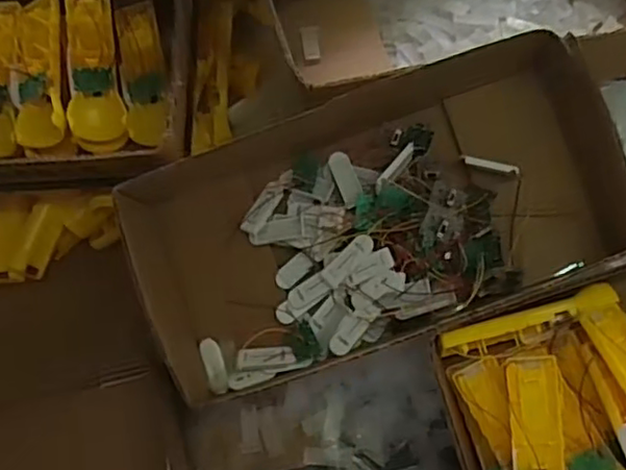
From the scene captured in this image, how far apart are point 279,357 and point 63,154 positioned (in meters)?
0.294

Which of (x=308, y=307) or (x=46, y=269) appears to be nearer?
(x=308, y=307)

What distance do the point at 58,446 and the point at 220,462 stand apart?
0.523 feet

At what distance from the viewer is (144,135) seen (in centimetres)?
67.1

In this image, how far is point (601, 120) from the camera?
574mm

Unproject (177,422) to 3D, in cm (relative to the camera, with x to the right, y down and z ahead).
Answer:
(-12.9, 18.1, 64.5)

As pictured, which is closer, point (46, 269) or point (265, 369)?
point (265, 369)

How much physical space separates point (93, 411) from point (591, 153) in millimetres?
536

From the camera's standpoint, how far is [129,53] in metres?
0.704

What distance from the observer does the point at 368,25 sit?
29.72 inches

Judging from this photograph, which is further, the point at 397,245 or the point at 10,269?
the point at 10,269

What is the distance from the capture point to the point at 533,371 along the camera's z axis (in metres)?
0.555

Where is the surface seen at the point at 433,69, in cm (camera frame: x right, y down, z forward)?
(11.1, -15.0, 60.9)

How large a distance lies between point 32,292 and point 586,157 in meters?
0.593

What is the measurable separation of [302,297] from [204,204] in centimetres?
12.7

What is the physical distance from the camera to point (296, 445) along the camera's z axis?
0.655m

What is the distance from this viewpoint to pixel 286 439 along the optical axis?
0.657 m

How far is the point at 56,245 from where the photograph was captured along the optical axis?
0.761m

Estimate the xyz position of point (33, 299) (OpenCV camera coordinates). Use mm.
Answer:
(-300, 72, 750)

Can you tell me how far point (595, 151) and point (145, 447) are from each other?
50.6 centimetres

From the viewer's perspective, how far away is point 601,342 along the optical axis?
54.3cm
